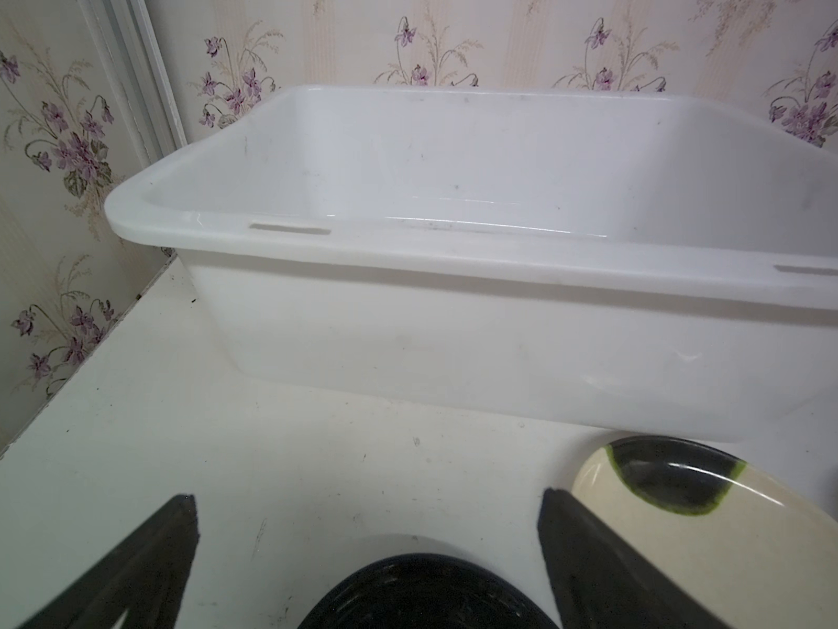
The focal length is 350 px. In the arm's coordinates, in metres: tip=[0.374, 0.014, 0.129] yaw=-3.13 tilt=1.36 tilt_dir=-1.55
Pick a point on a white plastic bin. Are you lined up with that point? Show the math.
White plastic bin: at (474, 256)
Where the gripper would land, going straight down: (376, 624)
Gap right in the picture ≈ 0.043 m
Gap up in the picture ≈ 0.081 m
Picture right, in the arm's axes = (cos(yaw), sin(yaw)) = (cos(-3.13), sin(-3.13)) = (-1.000, -0.012)
Picture up, in the arm's axes = (-sin(yaw), cos(yaw)) = (0.012, -1.000)
Move = gap right * picture right + gap up * picture up = 0.043 * (-1.000, -0.012) + 0.081 * (0.012, -1.000) = (-0.042, -0.082) m
New position = tip + move = (0.374, 0.014) + (-0.042, -0.082) = (0.332, -0.068) m
Distance to move = sqrt((-0.042)^2 + (-0.082)^2) = 0.092 m
Lined up (within 0.02 m)? 0.092 >= 0.02, so no
